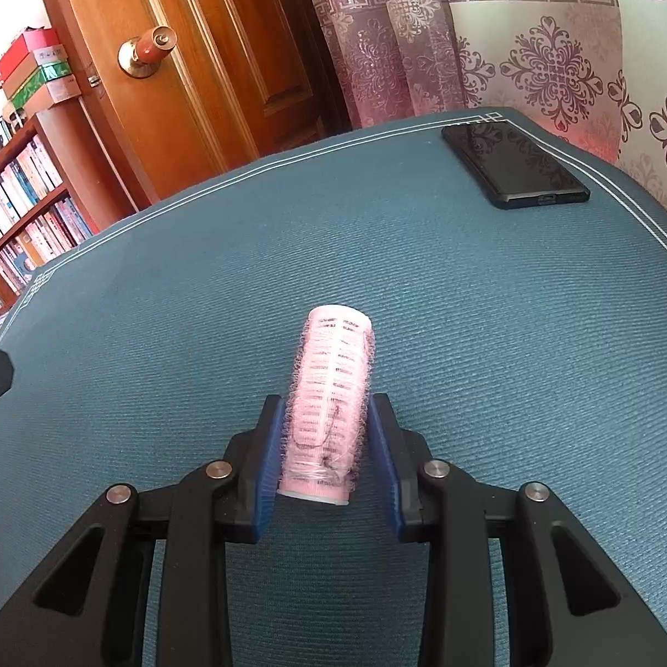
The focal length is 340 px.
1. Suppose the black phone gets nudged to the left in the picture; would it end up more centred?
yes
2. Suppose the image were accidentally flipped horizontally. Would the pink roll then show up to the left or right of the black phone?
right
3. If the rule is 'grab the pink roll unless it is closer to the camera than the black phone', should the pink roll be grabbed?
no
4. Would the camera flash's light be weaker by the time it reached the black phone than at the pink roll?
yes
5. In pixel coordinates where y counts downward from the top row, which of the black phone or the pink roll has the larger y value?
the pink roll
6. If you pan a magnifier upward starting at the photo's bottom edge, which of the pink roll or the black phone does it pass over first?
the pink roll
